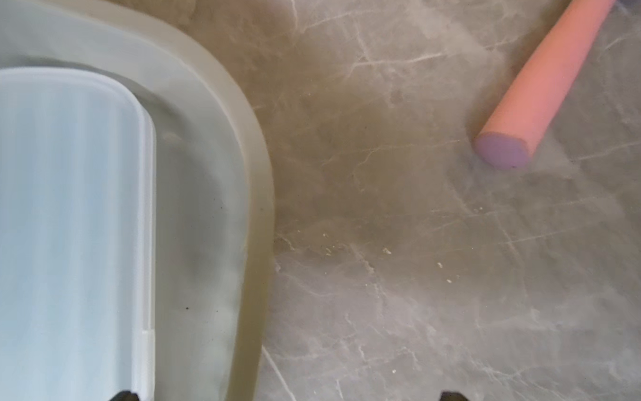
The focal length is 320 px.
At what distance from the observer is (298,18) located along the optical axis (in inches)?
6.88

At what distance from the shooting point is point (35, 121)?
0.117 metres

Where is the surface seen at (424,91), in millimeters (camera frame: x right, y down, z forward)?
(54, -53, 182)

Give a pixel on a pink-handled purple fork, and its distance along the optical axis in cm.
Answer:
(547, 65), 17.5 cm

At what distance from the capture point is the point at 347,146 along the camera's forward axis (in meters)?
0.172

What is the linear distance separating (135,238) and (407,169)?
135 mm

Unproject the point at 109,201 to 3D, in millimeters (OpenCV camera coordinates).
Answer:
(-86, 0, 121)

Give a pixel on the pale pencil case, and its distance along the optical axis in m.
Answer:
(36, 262), 0.109 m

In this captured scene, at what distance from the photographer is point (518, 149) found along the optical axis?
0.542 feet

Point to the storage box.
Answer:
[247, 149]

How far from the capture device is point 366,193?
0.171 metres

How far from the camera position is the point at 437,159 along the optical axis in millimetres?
179

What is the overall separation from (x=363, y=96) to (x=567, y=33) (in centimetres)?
10.3

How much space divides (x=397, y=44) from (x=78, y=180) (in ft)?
0.544

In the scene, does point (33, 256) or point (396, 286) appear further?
point (396, 286)

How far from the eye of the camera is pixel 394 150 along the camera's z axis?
0.577 feet

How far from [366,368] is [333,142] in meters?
0.110

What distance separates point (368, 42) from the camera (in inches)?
7.07

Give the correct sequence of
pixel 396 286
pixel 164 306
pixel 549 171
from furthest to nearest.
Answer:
pixel 549 171
pixel 396 286
pixel 164 306

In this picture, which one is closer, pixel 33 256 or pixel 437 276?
pixel 33 256
